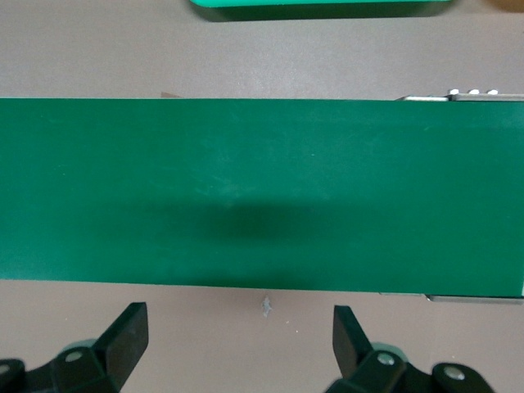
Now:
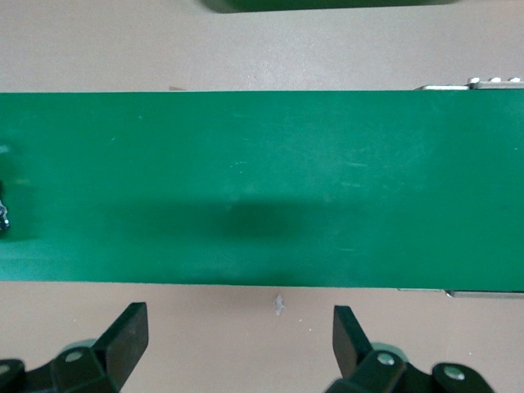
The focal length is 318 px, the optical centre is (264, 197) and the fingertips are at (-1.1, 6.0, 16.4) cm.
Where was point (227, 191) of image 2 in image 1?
[225, 193]
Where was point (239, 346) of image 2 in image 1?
[229, 347]
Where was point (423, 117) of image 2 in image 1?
[405, 126]
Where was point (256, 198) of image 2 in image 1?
[254, 201]
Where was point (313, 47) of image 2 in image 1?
[302, 56]
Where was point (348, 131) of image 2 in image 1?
[337, 137]
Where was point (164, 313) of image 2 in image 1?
[159, 313]
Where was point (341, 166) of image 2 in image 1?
[333, 171]
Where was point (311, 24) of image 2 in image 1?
[300, 34]
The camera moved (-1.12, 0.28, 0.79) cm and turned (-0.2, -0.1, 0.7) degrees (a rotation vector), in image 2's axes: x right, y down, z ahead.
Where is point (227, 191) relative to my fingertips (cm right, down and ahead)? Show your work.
Same point in image 1: (225, 193)
Lens distortion: small
Without the rotation = (225, 193) rotated by (0.2, 0.1, -0.7) degrees = (226, 192)
Parallax in x = 226 - 227 = -1 px, too small to triangulate
Depth by eye ≈ 24.0 cm
Right of the camera = (x - centre x) * depth / focal length = (227 - 264) * 24.0 / 318 = -2.8 cm
Down from the camera = (y - centre y) * depth / focal length = (191 - 197) * 24.0 / 318 = -0.5 cm
Offset = (right, down, depth) - fingertips = (-2.8, -0.5, 24.0) - (-1.1, 6.0, 16.4) = (-1.7, -6.5, 7.6) cm
Between the fingers? no
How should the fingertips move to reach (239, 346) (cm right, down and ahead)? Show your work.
Same point in image 1: (229, 347)
Lens distortion: small
Without the rotation = (229, 347) rotated by (0.2, 0.1, -0.7) degrees = (231, 346)
Parallax in x = 231 - 239 = -8 px, too small to triangulate
Depth by eye ≈ 33.8 cm
Right of the camera ≈ -2.6 cm
Down from the camera ≈ 16.0 cm
Offset = (right, down, depth) - fingertips = (-2.6, 16.0, 33.8) - (-1.1, 6.0, 16.4) = (-1.5, 10.0, 17.4) cm
Between the fingers? no
